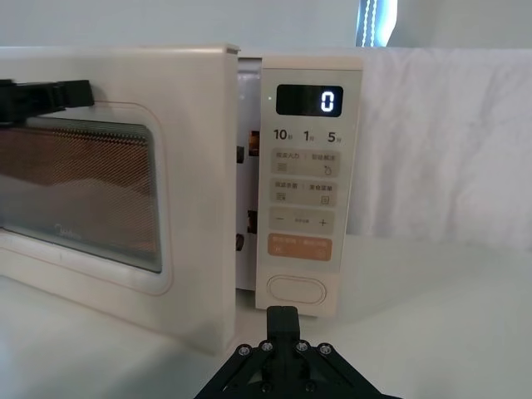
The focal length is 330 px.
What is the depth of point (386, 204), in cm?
61.2
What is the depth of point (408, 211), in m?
0.61
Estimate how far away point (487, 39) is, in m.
0.67
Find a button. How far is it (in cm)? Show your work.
Pixel: (288, 288)
Opposite edges: (268, 286), (326, 293)
Size in pixels = √((326 − 268)² + (293 − 286)²) = 58 px
True size ≈ 5.6 cm
Distance = focal length × true size / size in pixels = 330 × 5.6 / 58 = 31.9 cm
